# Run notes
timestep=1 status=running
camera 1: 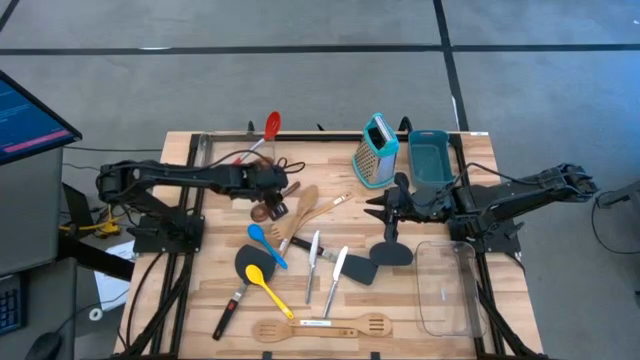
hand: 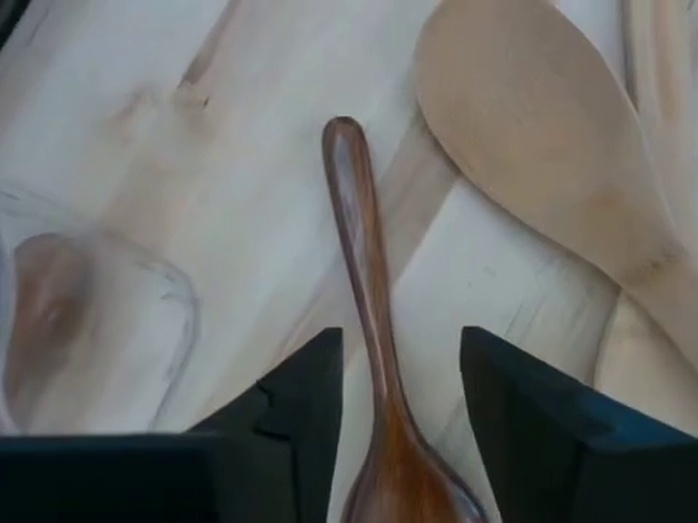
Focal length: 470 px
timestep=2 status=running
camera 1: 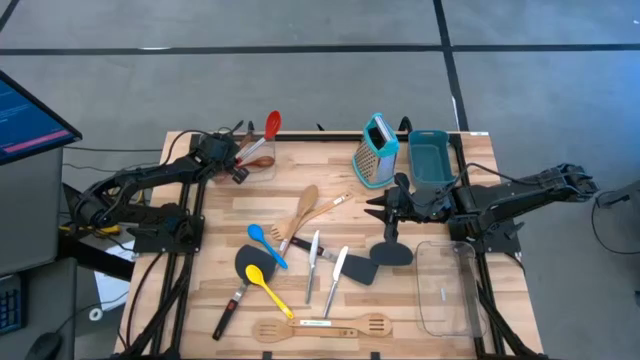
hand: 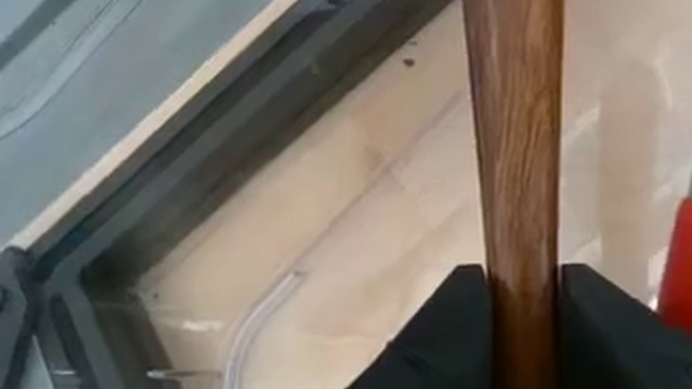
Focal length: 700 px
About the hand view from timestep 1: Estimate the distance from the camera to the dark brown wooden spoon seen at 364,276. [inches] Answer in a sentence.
The depth at the dark brown wooden spoon seen at 364,276 is 7.1 inches.
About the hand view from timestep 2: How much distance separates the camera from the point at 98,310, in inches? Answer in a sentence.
The point at 98,310 lies at roughly 7.8 inches from the camera.
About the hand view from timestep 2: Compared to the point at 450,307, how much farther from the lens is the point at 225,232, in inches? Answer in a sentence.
From the camera, the point at 225,232 is more distant than the point at 450,307 by 4.6 inches.
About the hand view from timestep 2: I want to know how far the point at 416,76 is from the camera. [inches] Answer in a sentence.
The point at 416,76 lies at roughly 7.3 inches from the camera.
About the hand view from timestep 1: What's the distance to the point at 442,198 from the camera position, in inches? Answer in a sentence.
From the lens, the point at 442,198 is about 7.4 inches away.
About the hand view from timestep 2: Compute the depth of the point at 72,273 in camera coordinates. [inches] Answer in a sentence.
The distance between the lens and the point at 72,273 is 8.0 inches.
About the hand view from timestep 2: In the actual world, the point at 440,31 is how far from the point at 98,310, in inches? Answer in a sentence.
The straight-line distance between the point at 440,31 and the point at 98,310 is 4.6 inches.
